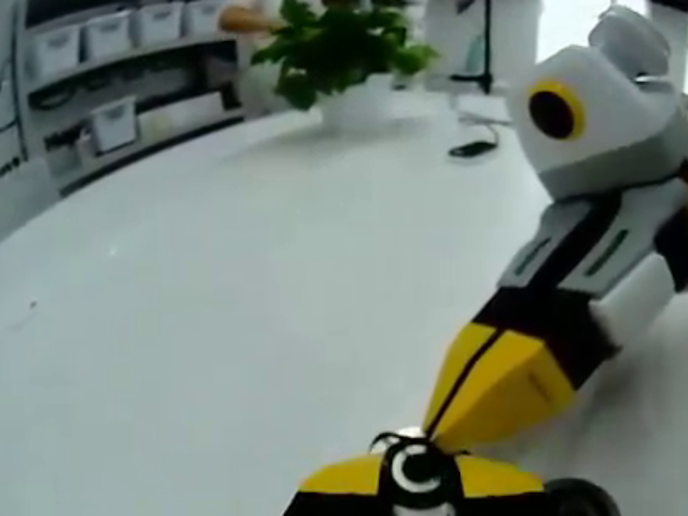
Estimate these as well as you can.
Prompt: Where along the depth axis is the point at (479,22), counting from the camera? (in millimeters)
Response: 3978 mm

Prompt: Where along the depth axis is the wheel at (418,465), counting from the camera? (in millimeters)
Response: 115 mm

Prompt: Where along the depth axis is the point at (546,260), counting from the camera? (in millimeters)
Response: 132 mm

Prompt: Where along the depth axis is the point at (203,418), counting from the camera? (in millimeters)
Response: 165 mm

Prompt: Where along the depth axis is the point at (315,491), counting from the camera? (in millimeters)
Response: 79 mm

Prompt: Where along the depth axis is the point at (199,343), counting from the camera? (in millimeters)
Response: 216 mm

